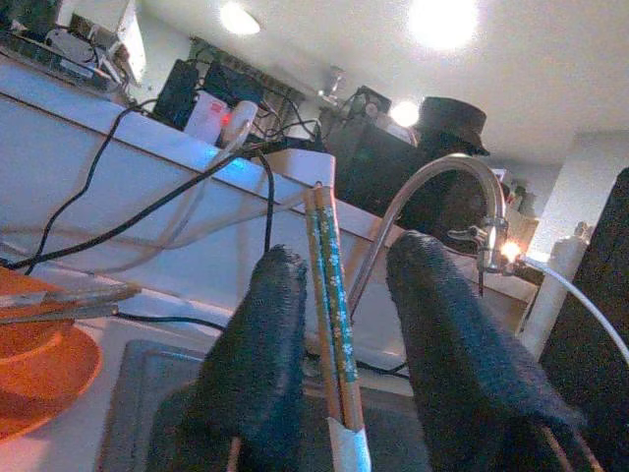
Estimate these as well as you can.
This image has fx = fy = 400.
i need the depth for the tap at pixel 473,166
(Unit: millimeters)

422 mm from the camera.

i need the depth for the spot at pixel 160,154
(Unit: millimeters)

429 mm from the camera.

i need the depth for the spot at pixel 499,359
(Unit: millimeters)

62 mm from the camera.

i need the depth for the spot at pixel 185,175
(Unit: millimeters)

454 mm from the camera.

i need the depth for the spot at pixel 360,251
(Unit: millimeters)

568 mm from the camera.

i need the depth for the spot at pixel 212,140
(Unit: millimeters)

497 mm from the camera.

